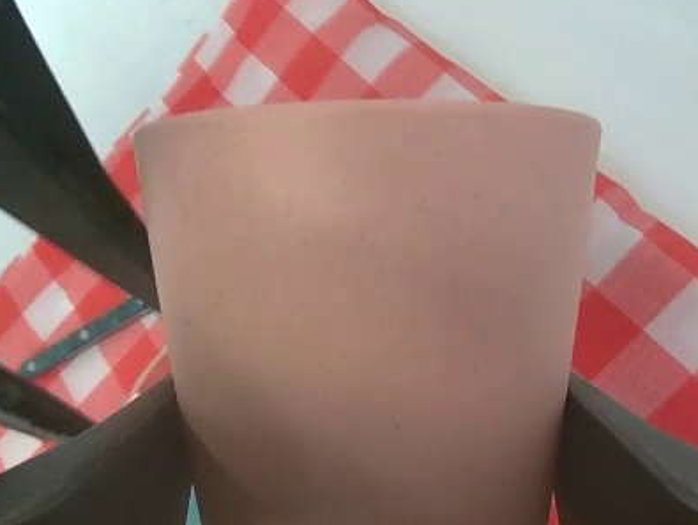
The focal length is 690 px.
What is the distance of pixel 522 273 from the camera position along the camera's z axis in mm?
103

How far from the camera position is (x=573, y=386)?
13.2cm

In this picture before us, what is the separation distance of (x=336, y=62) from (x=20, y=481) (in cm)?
34.8

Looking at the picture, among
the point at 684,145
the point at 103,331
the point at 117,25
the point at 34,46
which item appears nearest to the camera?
the point at 34,46

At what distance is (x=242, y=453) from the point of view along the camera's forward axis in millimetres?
109

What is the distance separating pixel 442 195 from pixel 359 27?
33.4 cm

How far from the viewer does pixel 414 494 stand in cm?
10.4

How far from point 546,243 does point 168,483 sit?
0.077 meters

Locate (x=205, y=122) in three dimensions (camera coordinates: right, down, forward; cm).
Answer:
(-2.0, -2.0, 10.1)

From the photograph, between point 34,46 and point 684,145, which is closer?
point 34,46

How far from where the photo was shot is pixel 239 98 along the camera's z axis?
1.433 ft

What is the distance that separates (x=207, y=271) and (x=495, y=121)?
0.156 ft

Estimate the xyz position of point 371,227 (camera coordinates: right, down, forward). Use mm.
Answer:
(3, -5, 95)

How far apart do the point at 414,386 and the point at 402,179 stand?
3.0cm

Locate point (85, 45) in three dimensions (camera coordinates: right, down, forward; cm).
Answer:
(-19.1, -15.7, 52.4)

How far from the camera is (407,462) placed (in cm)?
10.2

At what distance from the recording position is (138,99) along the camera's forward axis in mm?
479

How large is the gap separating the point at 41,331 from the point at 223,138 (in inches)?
15.51

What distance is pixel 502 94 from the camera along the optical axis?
369mm

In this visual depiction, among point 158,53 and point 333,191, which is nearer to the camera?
point 333,191

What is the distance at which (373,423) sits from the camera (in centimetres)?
10.1

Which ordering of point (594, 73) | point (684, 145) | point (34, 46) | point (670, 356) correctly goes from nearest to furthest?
1. point (34, 46)
2. point (670, 356)
3. point (684, 145)
4. point (594, 73)

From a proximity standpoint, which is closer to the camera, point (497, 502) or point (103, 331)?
point (497, 502)
